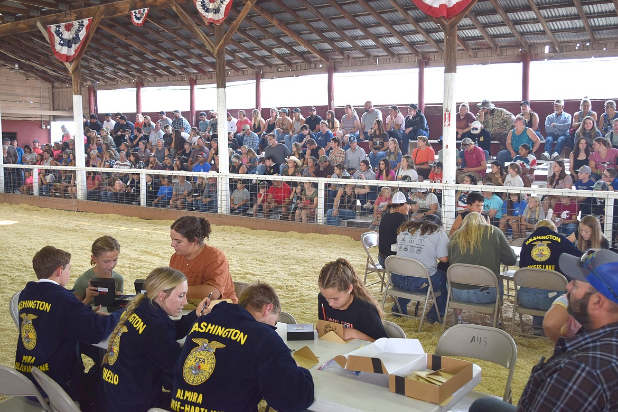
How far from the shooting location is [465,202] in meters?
9.05

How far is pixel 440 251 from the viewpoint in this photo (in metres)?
5.36

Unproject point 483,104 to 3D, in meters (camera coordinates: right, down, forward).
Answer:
(3.58, -2.09, 11.41)

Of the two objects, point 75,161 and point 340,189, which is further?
point 75,161

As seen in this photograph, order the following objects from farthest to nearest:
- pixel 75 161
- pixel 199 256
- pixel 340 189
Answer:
pixel 75 161 → pixel 340 189 → pixel 199 256

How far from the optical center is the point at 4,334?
5.11 metres

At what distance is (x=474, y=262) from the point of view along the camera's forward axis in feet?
17.0

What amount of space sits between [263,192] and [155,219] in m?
3.07

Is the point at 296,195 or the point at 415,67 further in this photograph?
the point at 415,67

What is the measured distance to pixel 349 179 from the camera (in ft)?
32.4

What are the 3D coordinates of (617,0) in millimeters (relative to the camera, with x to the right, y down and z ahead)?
(5523, -3680, 9906)

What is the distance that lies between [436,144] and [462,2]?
6.76 m

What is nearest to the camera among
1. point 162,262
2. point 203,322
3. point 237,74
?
point 203,322

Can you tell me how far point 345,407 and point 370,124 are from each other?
1142cm

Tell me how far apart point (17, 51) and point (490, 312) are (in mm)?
22959

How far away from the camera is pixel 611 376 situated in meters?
1.75

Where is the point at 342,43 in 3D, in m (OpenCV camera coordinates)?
(0.93, -4.57, 15.57)

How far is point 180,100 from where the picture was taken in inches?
894

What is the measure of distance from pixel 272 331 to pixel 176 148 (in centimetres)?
1276

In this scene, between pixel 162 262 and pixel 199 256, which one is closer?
pixel 199 256

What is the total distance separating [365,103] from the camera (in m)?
13.2

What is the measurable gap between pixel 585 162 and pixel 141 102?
62.1ft

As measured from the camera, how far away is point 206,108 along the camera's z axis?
21531mm
